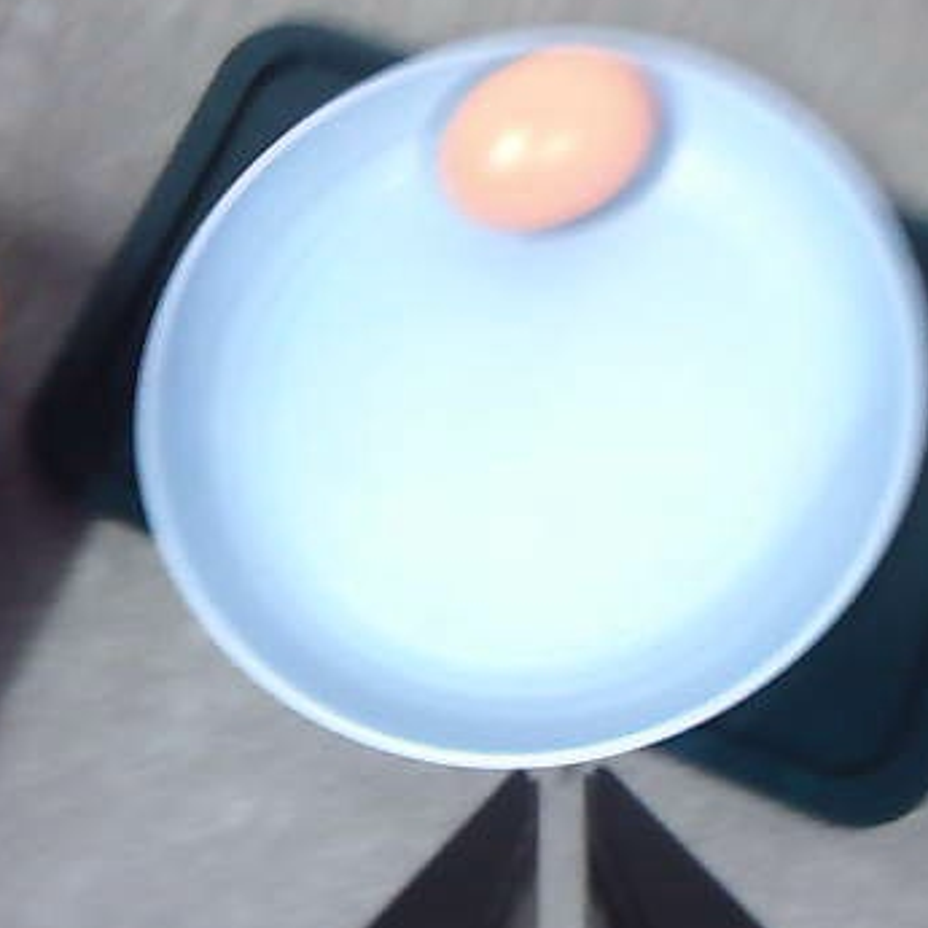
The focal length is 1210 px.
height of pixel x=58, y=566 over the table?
0.0 cm
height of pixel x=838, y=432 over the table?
1.5 cm
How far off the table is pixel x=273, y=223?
2.3 cm
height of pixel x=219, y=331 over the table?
2.0 cm
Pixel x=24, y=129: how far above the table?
0.0 cm
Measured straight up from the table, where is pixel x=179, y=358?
2.6 cm
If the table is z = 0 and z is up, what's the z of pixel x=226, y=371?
1.7 cm
